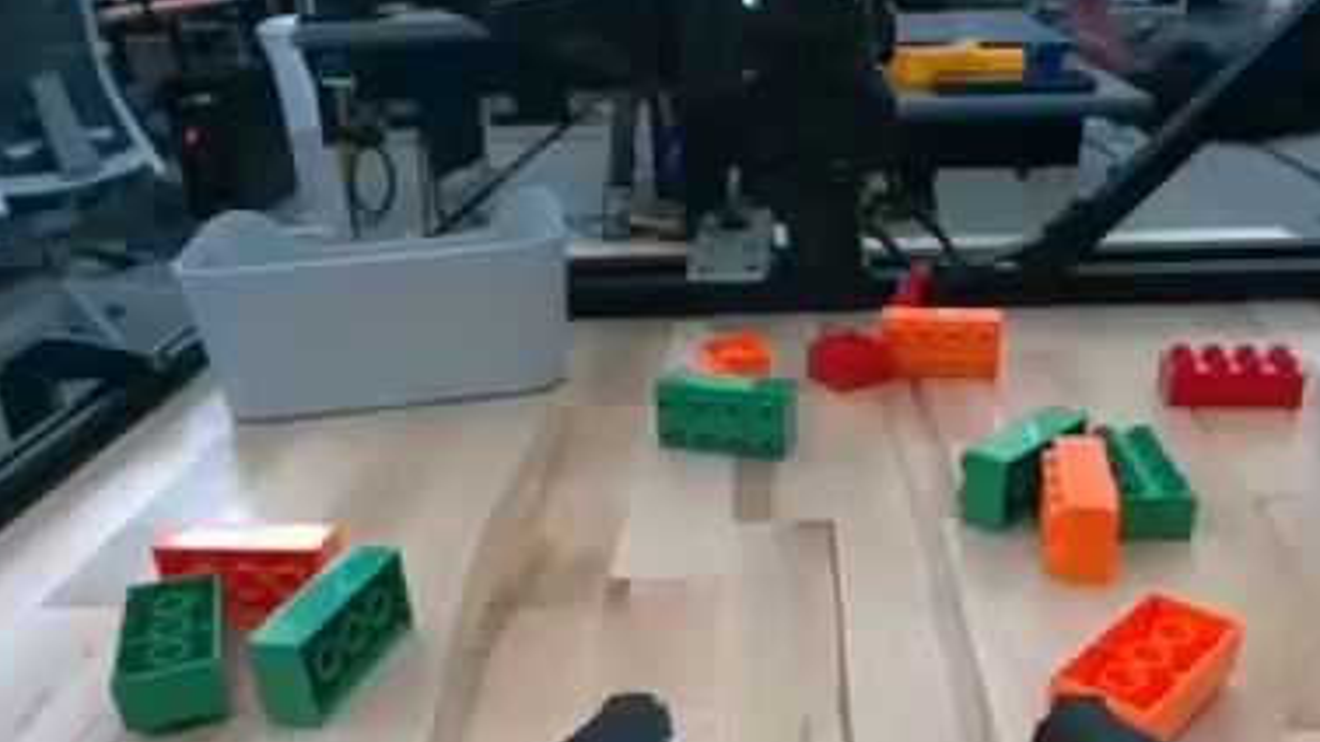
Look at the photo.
<question>To bring the orange block seen at x=1157, y=659 to the small green block seen at x=169, y=670, is the motion to the right or to the left in the image?</question>
<answer>Left.</answer>
<question>Given a maximum jaw aperture of 7.1 centimeters, is the small green block seen at x=169, y=670 narrow enough to be grasped between the jaws?</question>
<answer>Yes.</answer>
